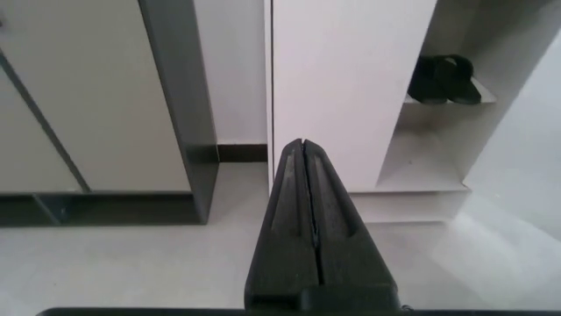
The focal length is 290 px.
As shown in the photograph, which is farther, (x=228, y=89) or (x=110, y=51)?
(x=228, y=89)

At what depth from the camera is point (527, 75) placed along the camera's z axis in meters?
0.477

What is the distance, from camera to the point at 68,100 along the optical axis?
47.0cm

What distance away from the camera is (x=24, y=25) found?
395 mm

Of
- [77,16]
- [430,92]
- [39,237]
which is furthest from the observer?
[39,237]

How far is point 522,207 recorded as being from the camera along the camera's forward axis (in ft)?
1.842

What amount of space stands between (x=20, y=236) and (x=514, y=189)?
1.088m

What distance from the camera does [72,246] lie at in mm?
667

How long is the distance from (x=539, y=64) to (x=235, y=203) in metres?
0.665

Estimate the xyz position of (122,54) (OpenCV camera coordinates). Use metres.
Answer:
(-0.226, -0.155, 0.418)

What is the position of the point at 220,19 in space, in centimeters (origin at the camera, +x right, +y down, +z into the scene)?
(-12.6, -31.0, 63.0)

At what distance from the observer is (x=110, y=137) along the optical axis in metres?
0.519

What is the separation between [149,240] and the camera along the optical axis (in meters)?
0.679

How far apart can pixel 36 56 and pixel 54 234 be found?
0.459 meters

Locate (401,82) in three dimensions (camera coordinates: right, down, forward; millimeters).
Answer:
(198, -127, 464)

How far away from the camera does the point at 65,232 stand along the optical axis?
69.5 cm

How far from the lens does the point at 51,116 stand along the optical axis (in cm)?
49.1

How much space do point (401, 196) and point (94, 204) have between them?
75.8cm

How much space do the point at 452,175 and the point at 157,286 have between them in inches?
27.45

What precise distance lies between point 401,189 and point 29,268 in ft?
2.734

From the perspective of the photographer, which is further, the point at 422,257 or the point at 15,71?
the point at 422,257

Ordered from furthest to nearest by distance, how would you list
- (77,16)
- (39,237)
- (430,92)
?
(39,237)
(430,92)
(77,16)

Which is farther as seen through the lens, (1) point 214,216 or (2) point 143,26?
(1) point 214,216
